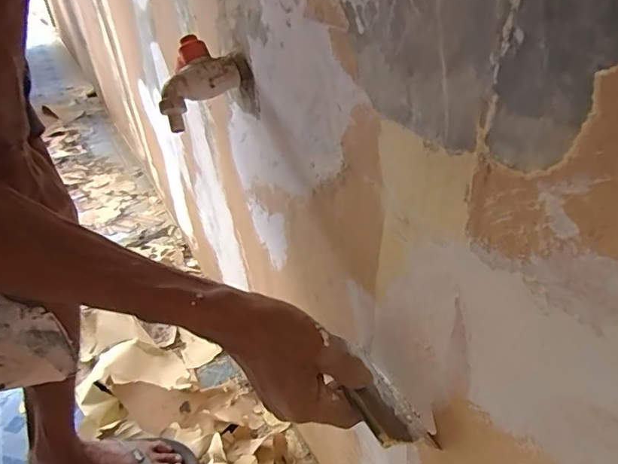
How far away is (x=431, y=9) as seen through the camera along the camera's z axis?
0.801 feet

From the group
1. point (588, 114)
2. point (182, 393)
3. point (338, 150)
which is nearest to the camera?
point (588, 114)

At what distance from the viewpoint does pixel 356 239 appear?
0.391 meters

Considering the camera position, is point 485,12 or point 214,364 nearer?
point 485,12

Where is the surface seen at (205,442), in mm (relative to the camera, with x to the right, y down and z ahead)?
(-171, 352, 791)

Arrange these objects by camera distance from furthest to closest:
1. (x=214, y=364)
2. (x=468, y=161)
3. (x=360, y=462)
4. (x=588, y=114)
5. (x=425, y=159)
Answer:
(x=214, y=364), (x=360, y=462), (x=425, y=159), (x=468, y=161), (x=588, y=114)

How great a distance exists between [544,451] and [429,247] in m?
0.136

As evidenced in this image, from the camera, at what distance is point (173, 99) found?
48.0 cm

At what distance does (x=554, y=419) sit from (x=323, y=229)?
25.9cm

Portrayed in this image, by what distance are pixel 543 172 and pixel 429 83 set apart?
0.085m

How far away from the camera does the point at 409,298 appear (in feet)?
1.112

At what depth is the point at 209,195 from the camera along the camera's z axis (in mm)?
873

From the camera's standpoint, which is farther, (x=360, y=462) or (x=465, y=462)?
(x=360, y=462)

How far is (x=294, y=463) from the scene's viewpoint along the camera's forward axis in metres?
0.749

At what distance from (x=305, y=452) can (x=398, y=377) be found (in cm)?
46.6

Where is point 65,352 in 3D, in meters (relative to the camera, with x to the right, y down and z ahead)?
(-0.224, 0.113, 0.457)

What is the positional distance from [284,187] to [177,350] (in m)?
0.614

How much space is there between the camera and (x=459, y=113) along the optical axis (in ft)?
0.802

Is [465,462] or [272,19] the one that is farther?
[272,19]

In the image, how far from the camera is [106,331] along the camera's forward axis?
38.25 inches

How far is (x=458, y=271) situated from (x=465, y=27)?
13.0cm

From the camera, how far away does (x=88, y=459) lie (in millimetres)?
709

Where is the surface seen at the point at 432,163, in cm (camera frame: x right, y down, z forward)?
(7.2, -3.9, 27.5)
